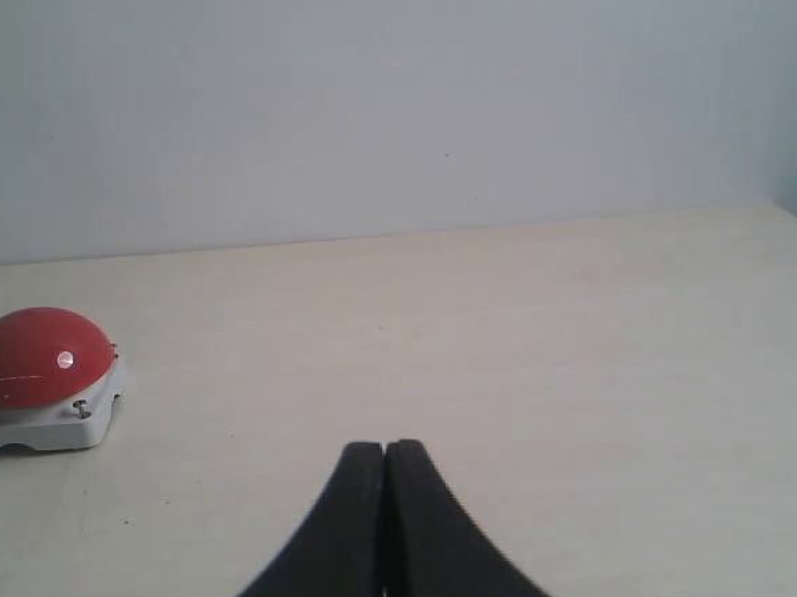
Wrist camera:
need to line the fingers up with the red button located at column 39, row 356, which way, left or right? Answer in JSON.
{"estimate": "left"}
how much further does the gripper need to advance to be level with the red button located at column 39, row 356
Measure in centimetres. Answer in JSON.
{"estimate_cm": 28.3}
